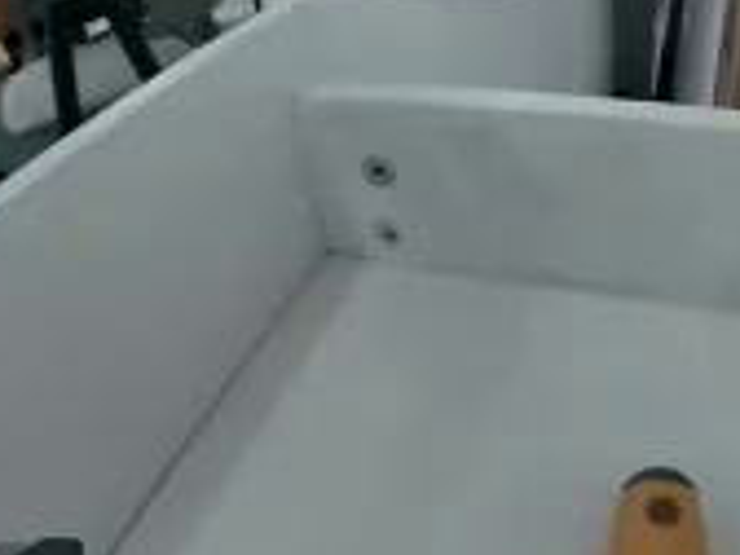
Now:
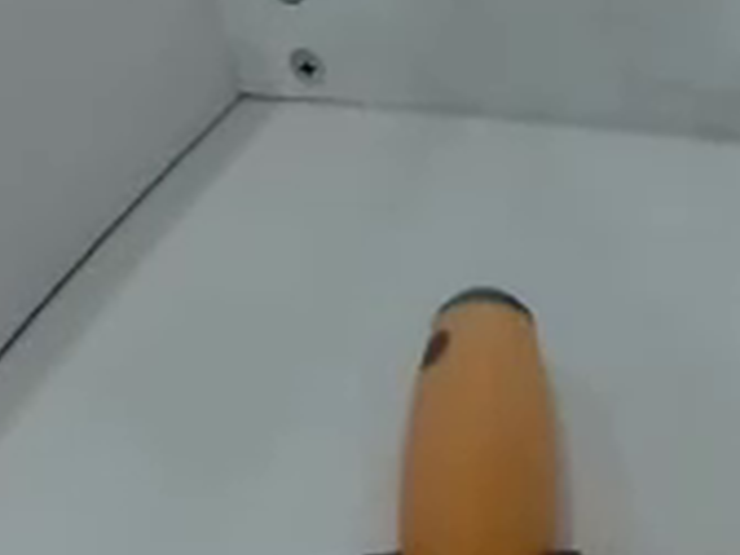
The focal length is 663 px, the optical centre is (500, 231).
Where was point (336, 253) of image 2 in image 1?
[434, 414]
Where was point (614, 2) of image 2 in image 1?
[657, 205]
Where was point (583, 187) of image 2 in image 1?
[630, 356]
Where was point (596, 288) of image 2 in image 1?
[646, 449]
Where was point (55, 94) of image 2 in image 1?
[192, 277]
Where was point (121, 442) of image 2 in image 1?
out of view
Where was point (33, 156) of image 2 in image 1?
[176, 331]
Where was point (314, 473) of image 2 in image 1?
out of view
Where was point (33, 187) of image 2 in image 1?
[175, 357]
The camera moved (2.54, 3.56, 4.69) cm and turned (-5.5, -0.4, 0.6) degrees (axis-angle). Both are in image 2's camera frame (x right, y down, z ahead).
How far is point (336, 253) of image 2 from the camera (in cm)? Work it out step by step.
Same point in image 1: (434, 414)
Lens distortion: small
Corrected for the turn = (434, 414) rotated by (5.5, 0.4, -0.6) degrees = (442, 348)
Shift in x = 442 - 336 = 106 px
Pixels from centre = 442 - 500 = -58 px
Depth = (focal length * move right - pixels from centre * move ahead) / shift = (663 * 2.54 - (-58) * 4.69) / 106 = (1684.02 - (-272.02)) / 106 = 1956.04 / 106 = 18.5 cm
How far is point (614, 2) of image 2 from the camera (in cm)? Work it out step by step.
Same point in image 1: (657, 205)
Lens distortion: too large to triangulate
Depth ~ 19.2 cm
